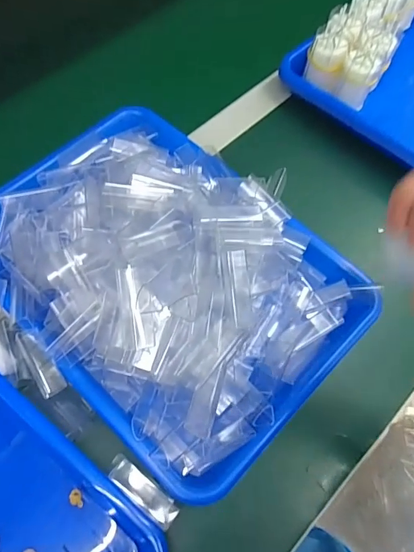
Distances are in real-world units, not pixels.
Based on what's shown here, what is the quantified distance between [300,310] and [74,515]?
24.5cm

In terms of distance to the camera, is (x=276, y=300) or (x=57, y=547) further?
(x=276, y=300)

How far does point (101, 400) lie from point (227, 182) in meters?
0.235

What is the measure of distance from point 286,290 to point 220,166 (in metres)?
0.147

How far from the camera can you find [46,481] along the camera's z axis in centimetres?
30.3

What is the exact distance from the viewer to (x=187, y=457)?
0.307 meters

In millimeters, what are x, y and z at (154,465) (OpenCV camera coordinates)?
(-39, 140, 299)

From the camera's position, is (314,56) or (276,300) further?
(314,56)

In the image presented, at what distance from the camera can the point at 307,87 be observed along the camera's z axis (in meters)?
0.507

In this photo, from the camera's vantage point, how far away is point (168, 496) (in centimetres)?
29.4

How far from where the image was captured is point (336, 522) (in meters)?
0.790

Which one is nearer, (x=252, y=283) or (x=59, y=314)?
(x=59, y=314)

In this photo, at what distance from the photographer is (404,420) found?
0.699m

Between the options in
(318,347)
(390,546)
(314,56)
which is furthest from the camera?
(390,546)

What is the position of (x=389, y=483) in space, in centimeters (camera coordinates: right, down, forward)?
(28.5, 33.1, 67.9)

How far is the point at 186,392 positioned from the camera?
1.106ft

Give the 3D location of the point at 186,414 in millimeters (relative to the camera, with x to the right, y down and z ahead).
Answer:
(-17, 110, 326)

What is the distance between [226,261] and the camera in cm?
37.1

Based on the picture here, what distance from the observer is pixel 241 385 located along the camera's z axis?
13.46 inches

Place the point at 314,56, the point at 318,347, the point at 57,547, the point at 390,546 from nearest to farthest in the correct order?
1. the point at 57,547
2. the point at 318,347
3. the point at 314,56
4. the point at 390,546

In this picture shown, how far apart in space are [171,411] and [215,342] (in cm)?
6.9

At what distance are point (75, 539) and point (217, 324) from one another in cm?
19.6

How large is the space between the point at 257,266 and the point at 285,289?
32 mm
